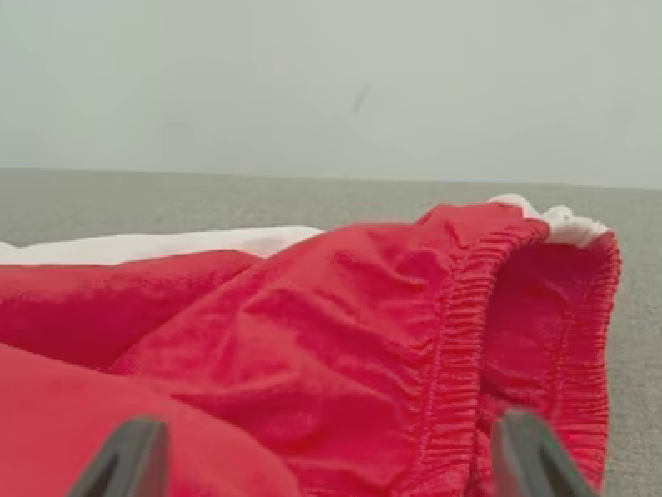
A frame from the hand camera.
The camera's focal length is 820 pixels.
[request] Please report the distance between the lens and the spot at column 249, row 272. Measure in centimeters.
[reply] 26.5 centimeters.
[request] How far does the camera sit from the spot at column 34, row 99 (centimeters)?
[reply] 69.7 centimeters.
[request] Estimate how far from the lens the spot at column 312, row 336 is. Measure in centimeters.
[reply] 24.2 centimeters.
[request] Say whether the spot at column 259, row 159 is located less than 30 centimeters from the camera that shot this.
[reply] No.
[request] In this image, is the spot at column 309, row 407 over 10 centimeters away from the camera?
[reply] Yes.
